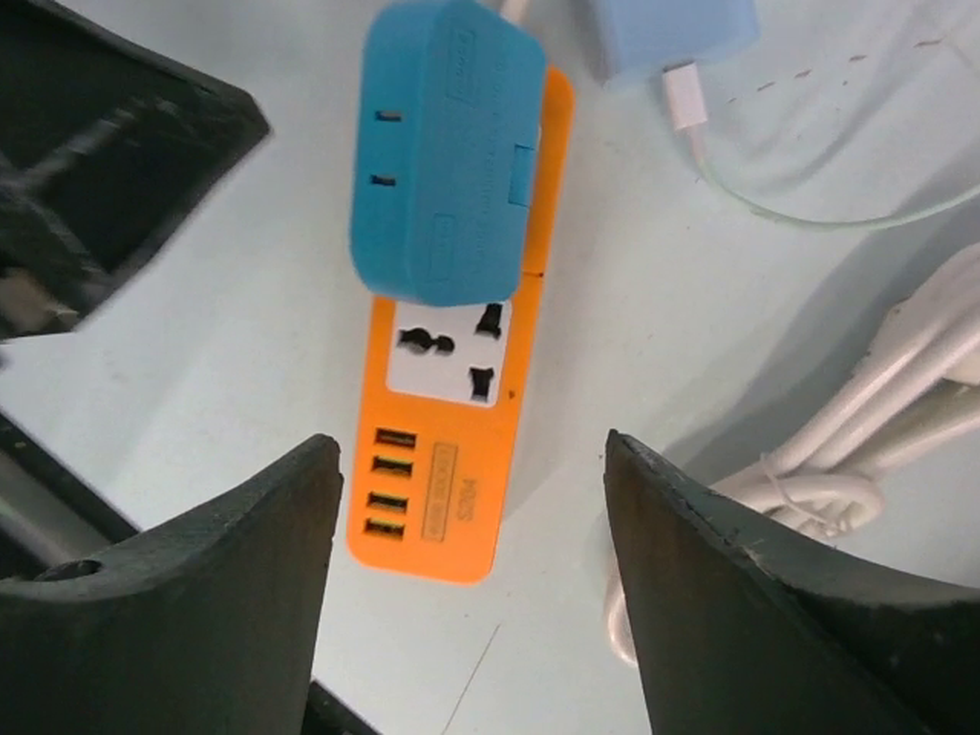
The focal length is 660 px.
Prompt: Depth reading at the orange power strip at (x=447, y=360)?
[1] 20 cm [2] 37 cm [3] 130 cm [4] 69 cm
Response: [1]

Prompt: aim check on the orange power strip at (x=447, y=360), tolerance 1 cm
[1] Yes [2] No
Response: [2]

